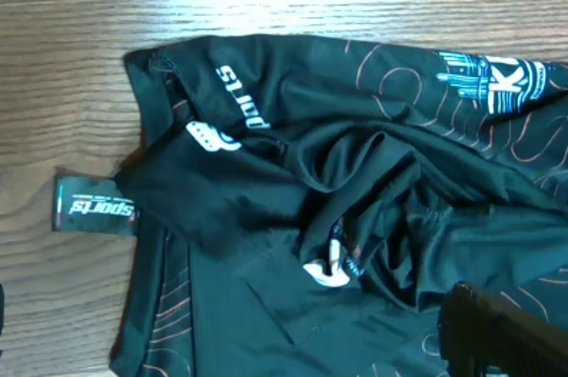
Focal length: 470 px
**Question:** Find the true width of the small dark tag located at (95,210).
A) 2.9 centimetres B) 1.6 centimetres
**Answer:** A)

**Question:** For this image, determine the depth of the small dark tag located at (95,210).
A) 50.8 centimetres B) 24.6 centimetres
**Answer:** B)

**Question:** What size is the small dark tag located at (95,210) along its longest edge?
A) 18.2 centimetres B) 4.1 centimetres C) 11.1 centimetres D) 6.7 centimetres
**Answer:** B)

